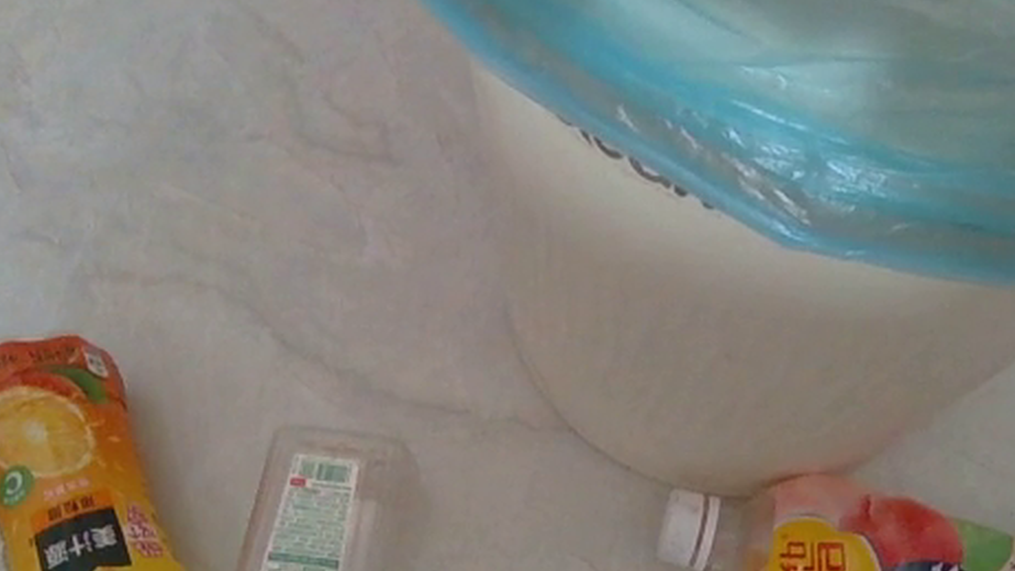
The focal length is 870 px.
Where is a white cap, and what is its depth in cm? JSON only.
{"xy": [693, 514], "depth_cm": 34.0}
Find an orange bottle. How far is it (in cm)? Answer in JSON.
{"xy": [38, 409], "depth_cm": 34.0}
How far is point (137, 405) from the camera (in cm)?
40.6
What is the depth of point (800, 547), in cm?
32.1
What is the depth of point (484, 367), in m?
0.421
